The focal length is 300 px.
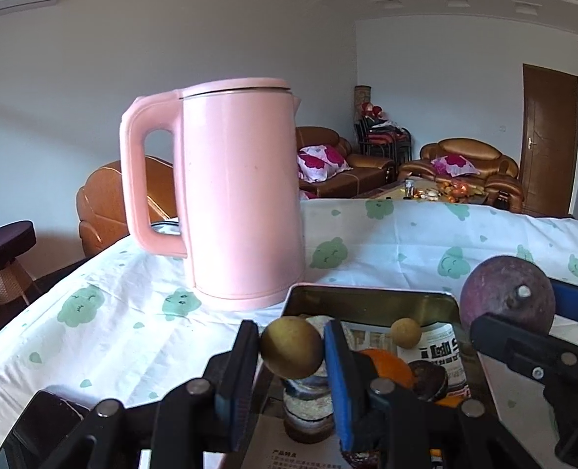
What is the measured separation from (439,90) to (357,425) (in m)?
4.684

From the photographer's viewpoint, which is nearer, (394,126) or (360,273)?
(360,273)

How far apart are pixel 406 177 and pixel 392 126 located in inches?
41.10

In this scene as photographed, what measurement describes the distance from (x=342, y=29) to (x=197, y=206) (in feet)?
15.763

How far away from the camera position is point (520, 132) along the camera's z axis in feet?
10.057

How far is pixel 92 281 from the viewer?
11.95 inches

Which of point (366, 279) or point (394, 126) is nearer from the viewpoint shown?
point (366, 279)

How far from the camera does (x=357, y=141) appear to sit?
4.355 meters

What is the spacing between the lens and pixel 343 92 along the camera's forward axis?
162.29 inches

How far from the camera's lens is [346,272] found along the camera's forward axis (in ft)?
1.208

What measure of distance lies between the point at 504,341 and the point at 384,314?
0.560 ft

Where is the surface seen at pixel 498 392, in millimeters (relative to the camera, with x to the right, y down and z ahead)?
(169, 124, 174)

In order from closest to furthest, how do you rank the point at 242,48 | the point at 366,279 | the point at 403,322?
the point at 403,322 → the point at 366,279 → the point at 242,48

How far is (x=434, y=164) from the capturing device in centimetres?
328.6

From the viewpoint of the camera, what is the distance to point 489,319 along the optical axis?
10.1 centimetres

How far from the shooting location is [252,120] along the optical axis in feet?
0.837

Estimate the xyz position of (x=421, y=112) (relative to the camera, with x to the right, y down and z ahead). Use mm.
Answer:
(1938, -1834, 3900)

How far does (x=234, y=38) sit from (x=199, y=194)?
305.3cm

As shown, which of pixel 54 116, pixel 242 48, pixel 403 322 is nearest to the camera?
pixel 403 322

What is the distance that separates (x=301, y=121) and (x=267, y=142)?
3.549 m

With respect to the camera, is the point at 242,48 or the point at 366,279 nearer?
the point at 366,279

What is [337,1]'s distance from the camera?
3302 millimetres

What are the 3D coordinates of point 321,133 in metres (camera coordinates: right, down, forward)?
(0.389, -1.222, 3.488)
